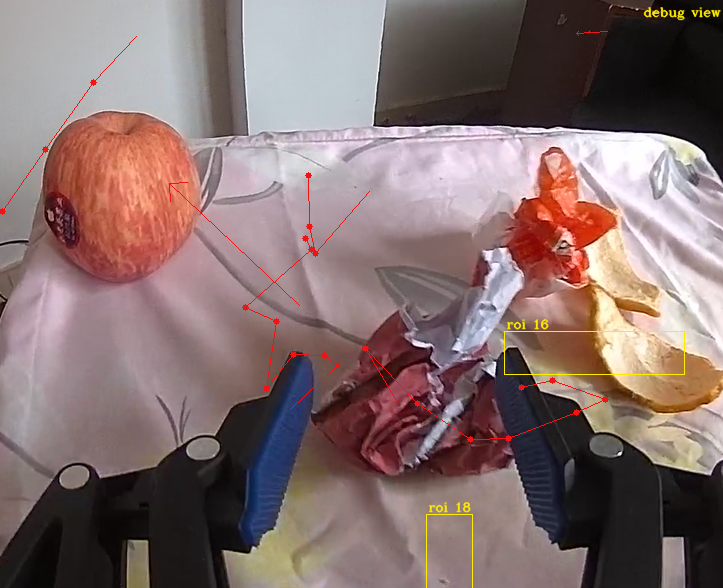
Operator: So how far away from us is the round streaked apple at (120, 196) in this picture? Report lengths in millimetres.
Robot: roughly 170 mm
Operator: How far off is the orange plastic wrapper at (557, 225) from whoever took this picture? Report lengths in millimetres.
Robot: roughly 177 mm
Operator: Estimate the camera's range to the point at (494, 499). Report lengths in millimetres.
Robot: roughly 152 mm
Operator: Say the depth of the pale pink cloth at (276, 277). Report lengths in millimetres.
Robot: roughly 218 mm
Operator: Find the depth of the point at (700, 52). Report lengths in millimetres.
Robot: roughly 769 mm
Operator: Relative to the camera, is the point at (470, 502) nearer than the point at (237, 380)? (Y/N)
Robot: Y
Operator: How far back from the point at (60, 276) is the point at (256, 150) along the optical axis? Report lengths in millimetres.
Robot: roughly 62 mm
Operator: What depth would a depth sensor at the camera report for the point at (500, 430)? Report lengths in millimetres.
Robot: roughly 142 mm
